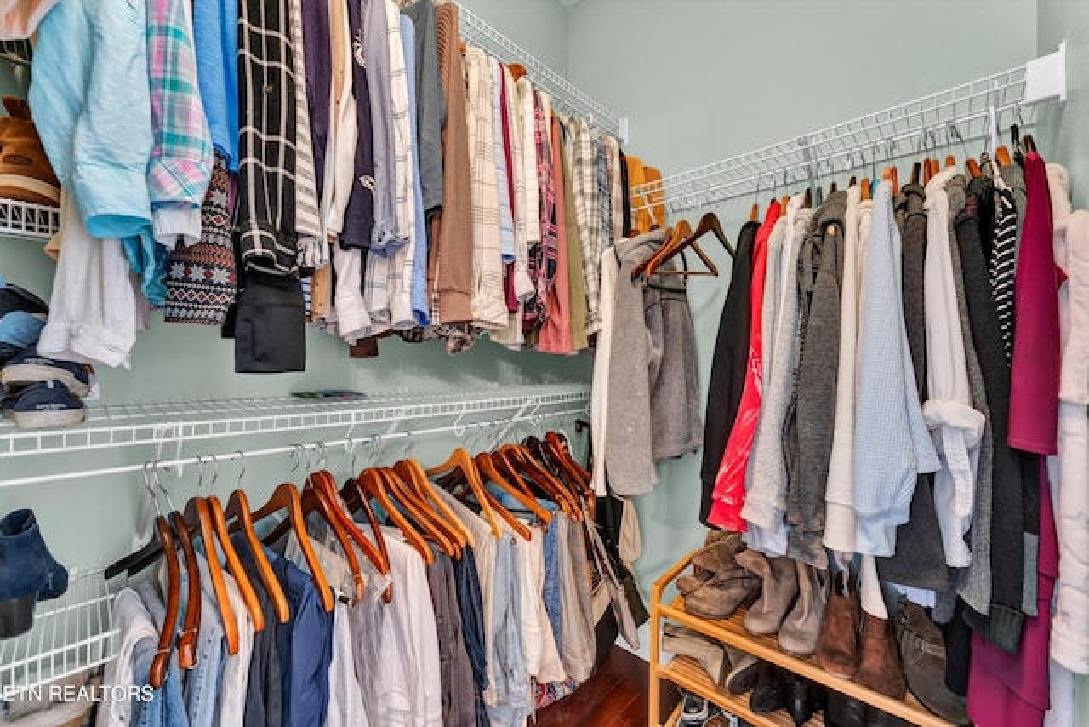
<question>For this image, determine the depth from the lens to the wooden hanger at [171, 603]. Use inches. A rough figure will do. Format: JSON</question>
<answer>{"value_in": 34}</answer>
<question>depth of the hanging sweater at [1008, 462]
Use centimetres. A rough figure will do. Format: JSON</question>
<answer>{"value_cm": 86}</answer>
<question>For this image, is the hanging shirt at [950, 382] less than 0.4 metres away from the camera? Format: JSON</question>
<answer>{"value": false}</answer>
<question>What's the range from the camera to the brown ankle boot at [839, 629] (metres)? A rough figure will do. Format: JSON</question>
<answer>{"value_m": 1.18}</answer>
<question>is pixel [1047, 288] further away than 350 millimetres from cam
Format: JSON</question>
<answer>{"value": true}</answer>
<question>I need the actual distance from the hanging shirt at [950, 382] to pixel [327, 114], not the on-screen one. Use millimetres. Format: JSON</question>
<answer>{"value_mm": 1132}</answer>
